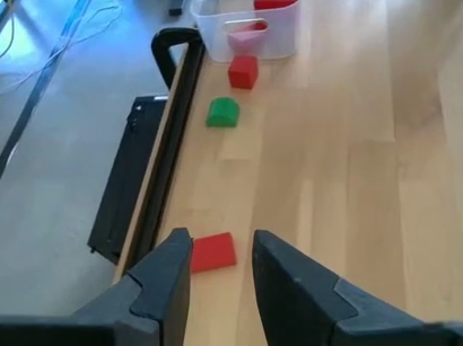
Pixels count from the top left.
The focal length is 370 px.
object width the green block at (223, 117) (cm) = 3.6
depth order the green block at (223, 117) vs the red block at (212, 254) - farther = green block
